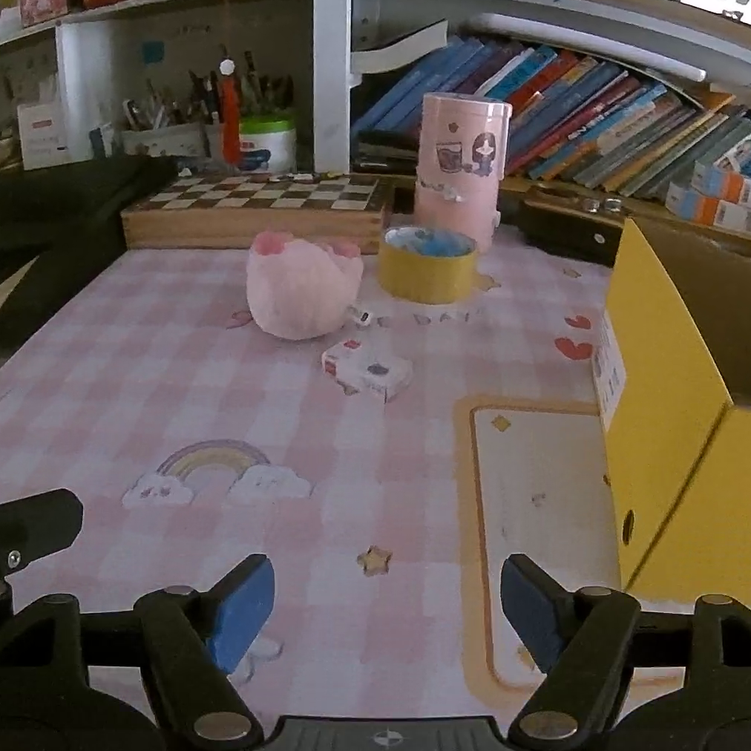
Q: Am I right that the yellow tape roll is wider than 50 mm?
A: No B: Yes
A: B
Q: Check whether the width of the pink plush toy is under 150 mm.
A: Yes B: No
A: A
Q: At what distance from the camera does the small white box located at x=39, y=122 appear?
A: 661 mm B: 140 mm C: 304 mm D: 65 mm
A: A
Q: So how far is the pink plush toy located at x=303, y=286 from the small white box located at x=39, y=122?
A: 706 mm B: 377 mm C: 1326 mm
A: A
